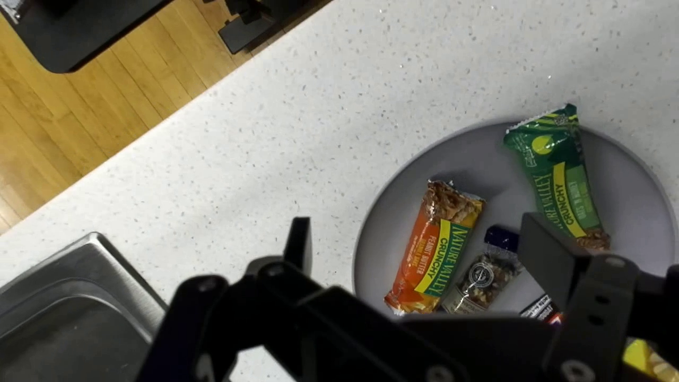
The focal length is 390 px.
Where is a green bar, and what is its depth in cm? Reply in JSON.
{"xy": [551, 164], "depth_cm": 27.9}
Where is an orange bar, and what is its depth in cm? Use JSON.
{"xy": [424, 254], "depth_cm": 31.4}
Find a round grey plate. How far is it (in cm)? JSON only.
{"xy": [376, 233], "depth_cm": 33.0}
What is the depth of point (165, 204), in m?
0.344
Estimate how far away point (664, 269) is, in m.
0.320
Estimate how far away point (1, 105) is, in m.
1.237
